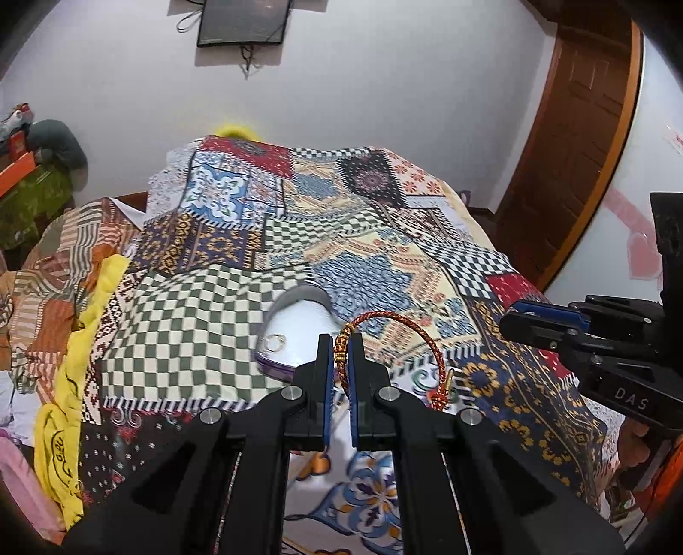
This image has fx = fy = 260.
Operator: Give the depth of the box near (294, 334) relative to the camera. In m, please. Just the number.
Robot: 0.249
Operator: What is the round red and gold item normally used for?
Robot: Wearing on the wrist as jewelry
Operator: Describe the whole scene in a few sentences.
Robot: A black gripper holds a red and gold bangle above a bed covered with a patchwork-patterned cloth, where a small container with a white inside is lying. Another black gripper, marked DAS, is held by a hand on the right. Behind the bed are a pale wall with a dark screen mounted on it and a brown door, and colorful fabrics are piled on the left.
Operator: Please report the distance between the lens and point (248, 382). In m, please. Just the number.
Robot: 0.224
Operator: Is it the case that point (388, 212) is closer to the camera than point (509, 392)? Answer yes or no.
Robot: No.
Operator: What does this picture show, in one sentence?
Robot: A gripper is holding a red and gold bangle over a patterned bedspread in a bedroom, with a second gripper at the right.
